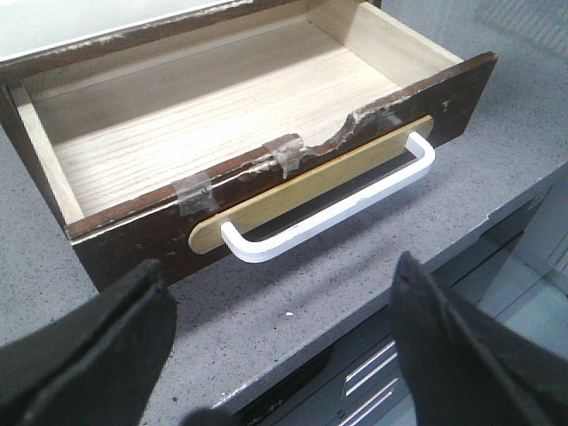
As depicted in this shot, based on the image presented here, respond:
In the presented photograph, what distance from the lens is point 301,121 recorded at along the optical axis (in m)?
0.374

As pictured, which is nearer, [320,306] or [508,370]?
[508,370]

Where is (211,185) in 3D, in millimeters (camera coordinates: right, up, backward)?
(-40, 4, -241)

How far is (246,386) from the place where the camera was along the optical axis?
346 mm

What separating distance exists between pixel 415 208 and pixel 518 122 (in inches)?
8.50

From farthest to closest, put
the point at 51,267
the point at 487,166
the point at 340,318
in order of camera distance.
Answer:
the point at 487,166, the point at 51,267, the point at 340,318

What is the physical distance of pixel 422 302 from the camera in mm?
95

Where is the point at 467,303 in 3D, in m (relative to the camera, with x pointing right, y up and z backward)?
(0.036, -0.022, -0.087)

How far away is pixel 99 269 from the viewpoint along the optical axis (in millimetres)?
231

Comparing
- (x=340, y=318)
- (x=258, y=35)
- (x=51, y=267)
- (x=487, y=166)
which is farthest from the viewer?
(x=487, y=166)

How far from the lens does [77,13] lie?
0.290 m

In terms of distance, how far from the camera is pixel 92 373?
75mm

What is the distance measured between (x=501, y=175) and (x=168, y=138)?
37.0 cm

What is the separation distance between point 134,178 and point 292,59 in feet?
0.667

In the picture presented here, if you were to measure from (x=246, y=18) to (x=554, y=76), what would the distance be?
1.543 ft

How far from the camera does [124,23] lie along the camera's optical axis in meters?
0.307

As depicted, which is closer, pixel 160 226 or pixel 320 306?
pixel 160 226

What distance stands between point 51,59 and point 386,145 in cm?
23.3

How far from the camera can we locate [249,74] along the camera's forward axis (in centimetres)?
42.1

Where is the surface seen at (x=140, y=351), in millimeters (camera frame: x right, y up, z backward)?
(-30, -33, -92)

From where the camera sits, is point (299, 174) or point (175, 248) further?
point (299, 174)

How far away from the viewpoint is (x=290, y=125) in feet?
1.216

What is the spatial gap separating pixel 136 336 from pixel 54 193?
0.630 ft
